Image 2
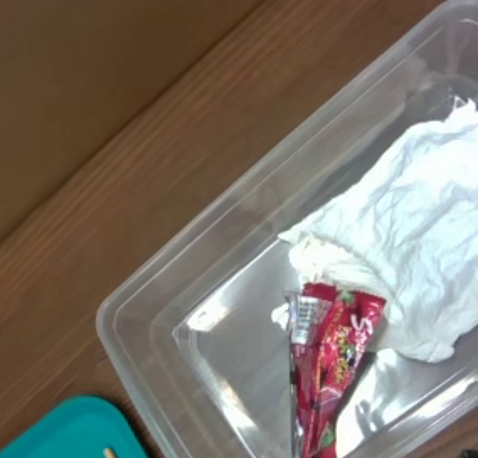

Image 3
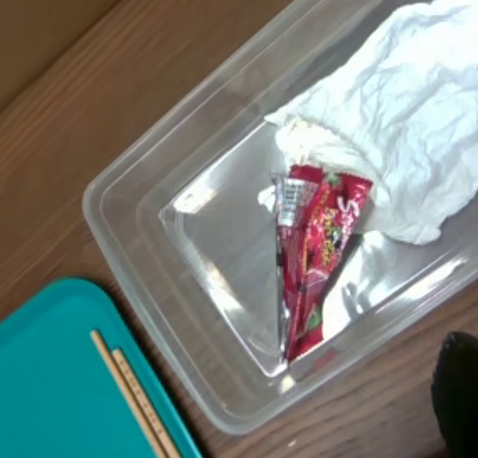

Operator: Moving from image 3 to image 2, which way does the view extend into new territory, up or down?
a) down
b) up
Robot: b) up
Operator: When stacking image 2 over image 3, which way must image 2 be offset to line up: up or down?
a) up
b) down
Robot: a) up
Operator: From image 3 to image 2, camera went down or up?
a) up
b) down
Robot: a) up
